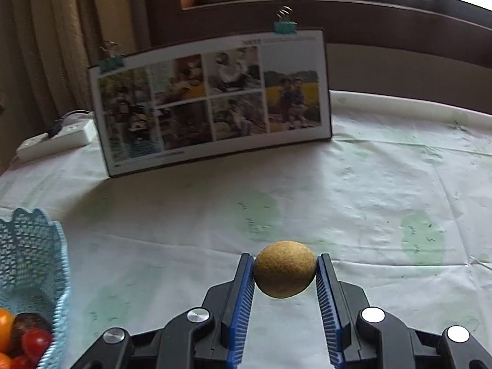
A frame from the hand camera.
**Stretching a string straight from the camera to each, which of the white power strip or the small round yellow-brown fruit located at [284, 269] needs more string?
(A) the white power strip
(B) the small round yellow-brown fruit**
(A) the white power strip

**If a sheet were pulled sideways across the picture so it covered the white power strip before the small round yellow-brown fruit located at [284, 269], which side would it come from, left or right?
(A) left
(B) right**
(A) left

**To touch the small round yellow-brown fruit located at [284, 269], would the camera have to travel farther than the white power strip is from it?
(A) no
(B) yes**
(A) no

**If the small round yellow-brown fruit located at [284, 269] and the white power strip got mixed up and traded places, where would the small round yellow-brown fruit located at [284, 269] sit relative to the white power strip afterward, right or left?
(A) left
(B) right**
(A) left

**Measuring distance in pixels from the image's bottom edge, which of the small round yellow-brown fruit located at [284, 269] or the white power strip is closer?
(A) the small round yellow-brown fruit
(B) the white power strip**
(A) the small round yellow-brown fruit

